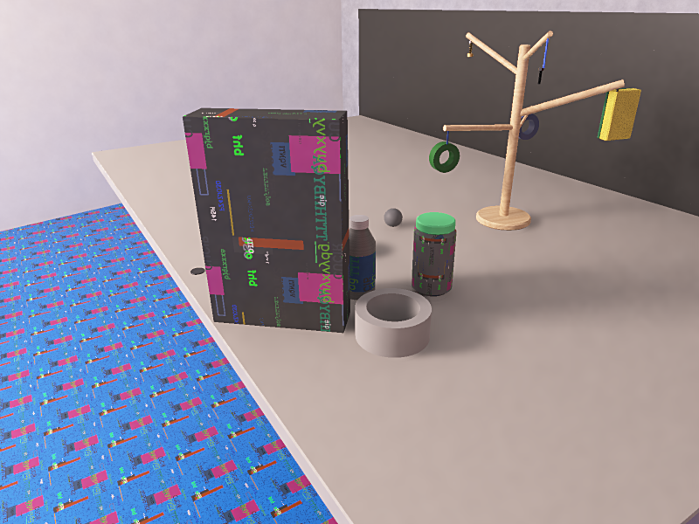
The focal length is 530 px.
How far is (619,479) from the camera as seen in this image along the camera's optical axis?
0.532m

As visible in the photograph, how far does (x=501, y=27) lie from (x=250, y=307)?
1.165 meters

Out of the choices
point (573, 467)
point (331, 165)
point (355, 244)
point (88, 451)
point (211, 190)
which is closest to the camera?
point (573, 467)

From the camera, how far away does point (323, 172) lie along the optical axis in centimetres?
66.5

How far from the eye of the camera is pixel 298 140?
25.66 inches

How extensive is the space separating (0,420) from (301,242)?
1.551m

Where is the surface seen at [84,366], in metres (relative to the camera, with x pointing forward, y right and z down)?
(1.951, -0.984, 0.387)

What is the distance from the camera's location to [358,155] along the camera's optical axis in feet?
5.400

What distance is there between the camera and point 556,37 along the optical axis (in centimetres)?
134.3

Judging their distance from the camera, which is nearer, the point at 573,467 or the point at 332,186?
the point at 573,467

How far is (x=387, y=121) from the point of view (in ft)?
6.734

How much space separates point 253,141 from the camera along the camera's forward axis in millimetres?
662

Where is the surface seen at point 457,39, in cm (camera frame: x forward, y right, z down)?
(163.4, 33.5, -69.1)

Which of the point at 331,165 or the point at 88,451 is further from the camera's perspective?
the point at 88,451

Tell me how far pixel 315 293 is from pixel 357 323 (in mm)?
74

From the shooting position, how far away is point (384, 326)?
0.700 metres

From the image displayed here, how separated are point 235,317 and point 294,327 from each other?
92mm

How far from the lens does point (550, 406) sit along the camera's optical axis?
2.060 feet

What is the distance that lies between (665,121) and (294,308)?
0.956 metres

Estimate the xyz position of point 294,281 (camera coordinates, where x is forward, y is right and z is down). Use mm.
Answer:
(745, -79, 28)

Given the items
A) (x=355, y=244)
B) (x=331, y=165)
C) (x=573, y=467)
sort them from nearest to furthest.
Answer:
(x=573, y=467) → (x=331, y=165) → (x=355, y=244)

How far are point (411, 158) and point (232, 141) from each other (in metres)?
1.007
